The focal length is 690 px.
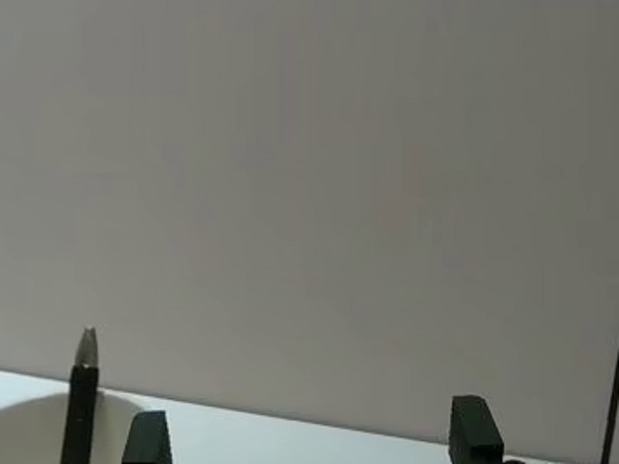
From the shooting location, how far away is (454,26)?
0.328m

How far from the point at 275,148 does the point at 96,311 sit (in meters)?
0.183

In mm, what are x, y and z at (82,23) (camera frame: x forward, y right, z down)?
(389, -131, -120)

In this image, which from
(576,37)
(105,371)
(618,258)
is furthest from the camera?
(105,371)

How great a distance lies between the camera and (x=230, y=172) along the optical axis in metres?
0.396

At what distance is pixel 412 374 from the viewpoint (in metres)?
0.407

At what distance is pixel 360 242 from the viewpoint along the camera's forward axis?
38.6 centimetres

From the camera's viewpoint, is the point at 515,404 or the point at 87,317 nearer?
the point at 515,404

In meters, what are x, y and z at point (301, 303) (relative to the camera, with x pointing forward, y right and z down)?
(0.413, -0.005, 0.043)

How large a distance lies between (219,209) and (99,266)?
4.04 inches

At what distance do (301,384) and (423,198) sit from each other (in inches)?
5.87

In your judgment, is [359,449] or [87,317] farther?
[87,317]

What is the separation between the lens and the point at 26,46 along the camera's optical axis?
15.98 inches

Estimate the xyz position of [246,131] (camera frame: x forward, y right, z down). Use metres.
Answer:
(0.383, -0.036, -0.057)

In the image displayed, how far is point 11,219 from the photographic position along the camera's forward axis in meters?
0.459

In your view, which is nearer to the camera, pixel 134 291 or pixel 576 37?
pixel 576 37

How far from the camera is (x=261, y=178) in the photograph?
1.282 feet

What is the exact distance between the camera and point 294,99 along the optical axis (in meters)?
0.368

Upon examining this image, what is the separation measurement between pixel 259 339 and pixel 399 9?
0.216 m

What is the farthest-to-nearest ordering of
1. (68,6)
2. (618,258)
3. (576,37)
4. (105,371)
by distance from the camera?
(105,371) > (68,6) > (618,258) > (576,37)

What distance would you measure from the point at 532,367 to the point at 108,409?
23.0cm

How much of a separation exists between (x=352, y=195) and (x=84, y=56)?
6.98 inches

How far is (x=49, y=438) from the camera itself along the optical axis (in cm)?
27.6
